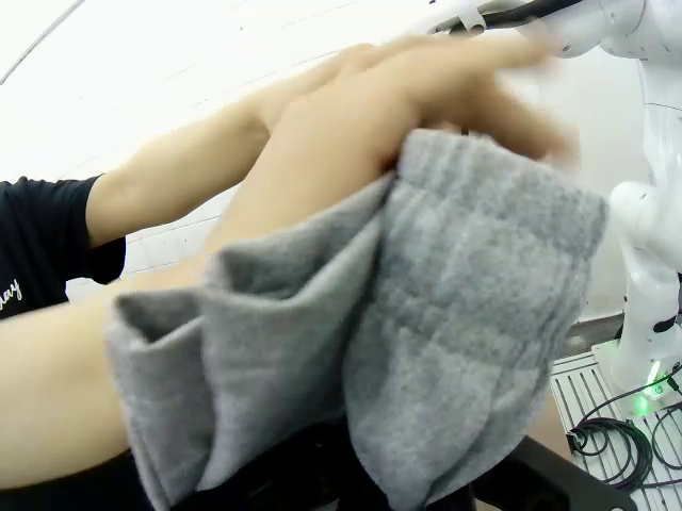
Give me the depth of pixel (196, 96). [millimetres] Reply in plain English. Measured from the camera, pixel (196, 96) is 1597 millimetres away.
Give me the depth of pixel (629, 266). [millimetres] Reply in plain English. Measured from the camera, pixel (629, 266) is 537 millimetres away.
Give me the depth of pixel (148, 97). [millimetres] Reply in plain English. Measured from the camera, pixel (148, 97) is 1611 millimetres away.
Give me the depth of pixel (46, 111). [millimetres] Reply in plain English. Measured from the camera, pixel (46, 111) is 1681 millimetres away.
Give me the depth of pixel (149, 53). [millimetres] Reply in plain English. Measured from the camera, pixel (149, 53) is 1517 millimetres away.
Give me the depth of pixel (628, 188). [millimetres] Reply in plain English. Measured from the camera, pixel (628, 188) is 521 millimetres away.
